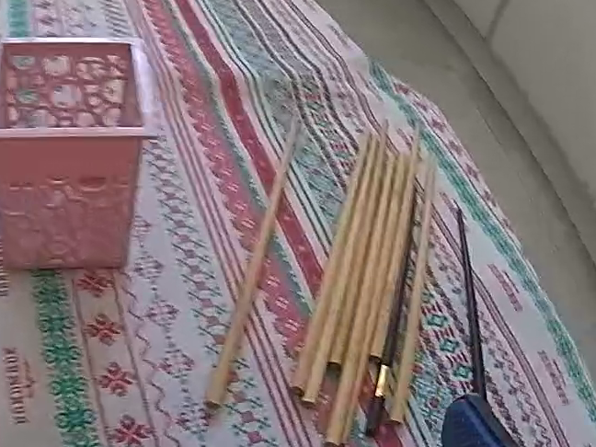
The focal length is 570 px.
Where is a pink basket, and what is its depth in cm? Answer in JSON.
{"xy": [85, 170], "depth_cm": 24.6}
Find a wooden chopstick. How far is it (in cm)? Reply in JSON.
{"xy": [218, 382], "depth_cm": 27.5}
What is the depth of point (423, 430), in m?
0.284
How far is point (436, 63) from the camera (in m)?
1.097
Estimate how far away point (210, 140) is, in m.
0.392
